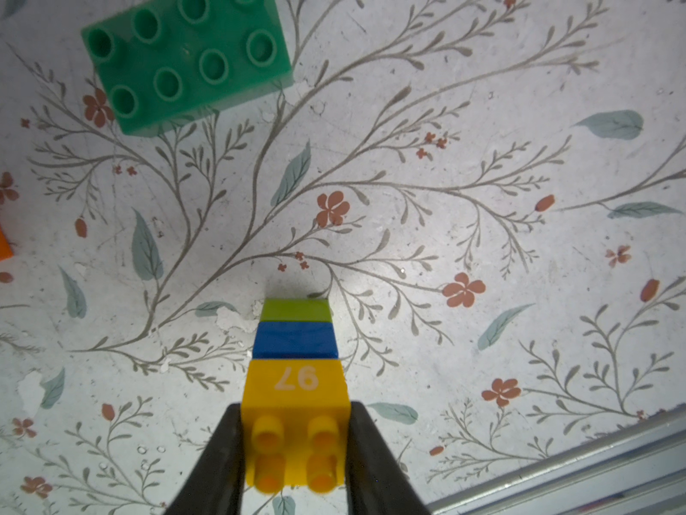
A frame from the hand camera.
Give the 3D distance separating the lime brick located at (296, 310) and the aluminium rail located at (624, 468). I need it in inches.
Straight line: 8.3 in.

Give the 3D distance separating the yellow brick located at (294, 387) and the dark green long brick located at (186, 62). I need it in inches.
Straight line: 3.8 in.

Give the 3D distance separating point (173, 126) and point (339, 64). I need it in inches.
Straight line: 2.6 in.

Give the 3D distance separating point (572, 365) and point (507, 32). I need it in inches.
Straight line: 5.8 in.

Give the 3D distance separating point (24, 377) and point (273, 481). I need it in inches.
Straight line: 6.4 in.

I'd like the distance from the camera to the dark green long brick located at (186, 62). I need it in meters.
About 0.082 m from the camera.

